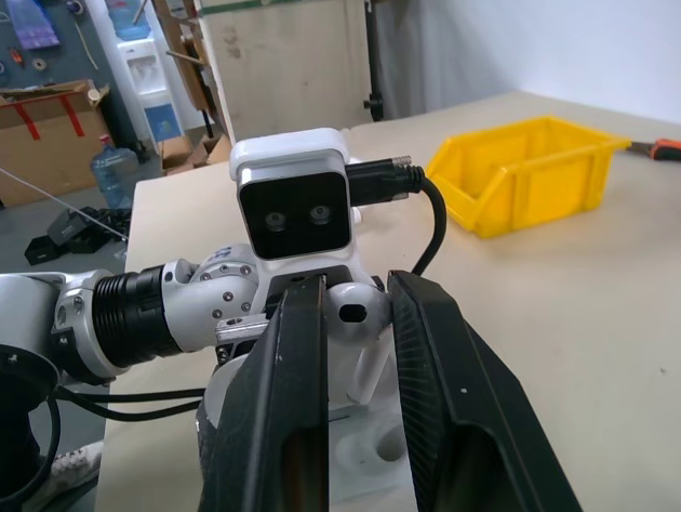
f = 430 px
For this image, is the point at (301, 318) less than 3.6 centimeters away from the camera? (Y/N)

N.

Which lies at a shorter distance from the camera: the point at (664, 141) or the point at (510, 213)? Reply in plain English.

The point at (510, 213) is the nearer one.

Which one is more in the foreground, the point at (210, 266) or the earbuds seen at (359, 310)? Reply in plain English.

That's the earbuds seen at (359, 310).

